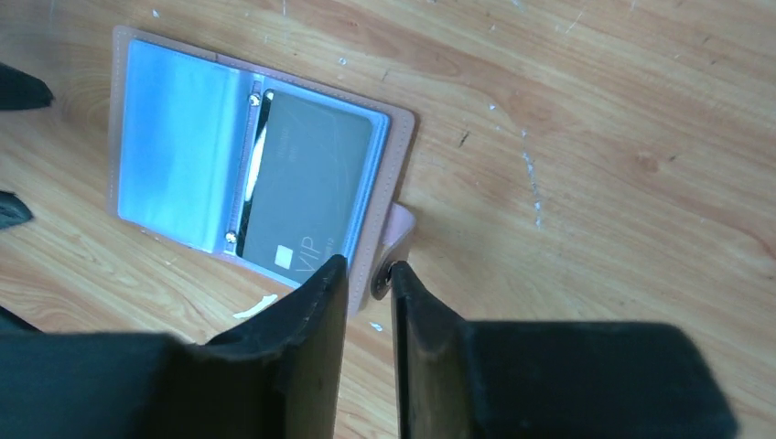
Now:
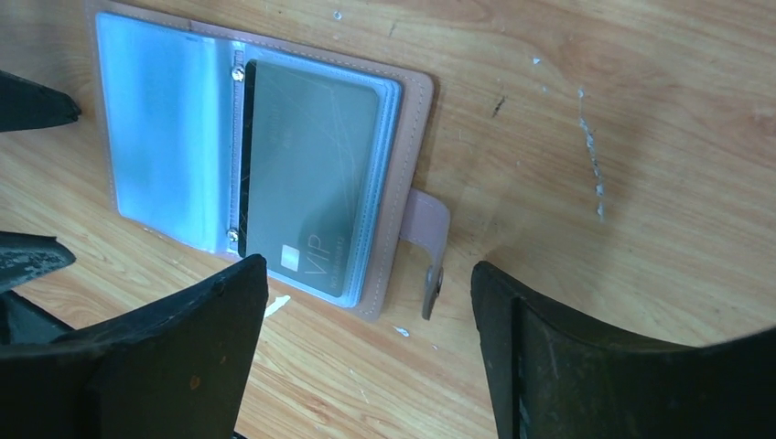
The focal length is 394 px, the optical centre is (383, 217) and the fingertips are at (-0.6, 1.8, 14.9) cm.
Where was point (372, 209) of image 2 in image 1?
[359, 216]
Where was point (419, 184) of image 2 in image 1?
[397, 196]
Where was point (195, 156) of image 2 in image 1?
[206, 167]
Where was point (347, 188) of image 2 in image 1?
[340, 199]
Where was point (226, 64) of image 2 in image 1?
[245, 91]
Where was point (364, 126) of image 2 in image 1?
[358, 148]
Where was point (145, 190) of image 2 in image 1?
[150, 196]
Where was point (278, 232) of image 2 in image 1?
[276, 235]
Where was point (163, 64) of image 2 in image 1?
[187, 87]
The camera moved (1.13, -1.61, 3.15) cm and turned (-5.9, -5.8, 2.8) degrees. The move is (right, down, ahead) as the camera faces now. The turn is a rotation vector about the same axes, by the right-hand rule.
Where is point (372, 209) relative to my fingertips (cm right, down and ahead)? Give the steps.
Match in image 1: (359, 216)
Lens distortion: small
Corrected for the turn = (359, 216) rotated by (5.9, 5.8, -2.8) degrees = (398, 175)
Parallax in y = 175 - 209 = -34 px
Pixels from centre = 175 - 217 = -42 px
Depth = (focal length * move down - pixels from centre * move ahead) / parallax = (394 * (-1.61) - (-42) * 3.15) / (-34) = (-634.34 - (-132.3)) / (-34) = -502.04 / (-34) = 14.8 cm
Right of the camera = (x - centre x) * depth / focal length = (372 - 383) * 14.8 / 394 = -0.4 cm
Down from the camera = (y - centre y) * depth / focal length = (209 - 217) * 14.8 / 394 = -0.3 cm
Offset = (right, down, depth) - fingertips = (-0.4, -0.3, 14.8) - (-0.6, 1.8, 14.9) = (0.2, -2.1, -0.1) cm
Between the fingers? no
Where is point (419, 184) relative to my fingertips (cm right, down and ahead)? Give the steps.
Match in image 1: (397, 196)
Lens distortion: small
Corrected for the turn = (397, 196) rotated by (5.9, 5.8, -2.8) degrees = (436, 153)
Parallax in y = 153 - 184 = -31 px
Pixels from centre = 153 - 217 = -64 px
Depth = (focal length * move down - pixels from centre * move ahead) / parallax = (394 * (-1.61) - (-64) * 3.15) / (-31) = (-634.34 - (-201.6)) / (-31) = -432.74 / (-31) = 14.0 cm
Right of the camera = (x - centre x) * depth / focal length = (419 - 383) * 14.0 / 394 = 1.3 cm
Down from the camera = (y - centre y) * depth / focal length = (184 - 217) * 14.0 / 394 = -1.2 cm
Offset = (right, down, depth) - fingertips = (1.3, -1.2, 14.0) - (-0.6, 1.8, 14.9) = (1.9, -3.0, -0.9) cm
Between the fingers? no
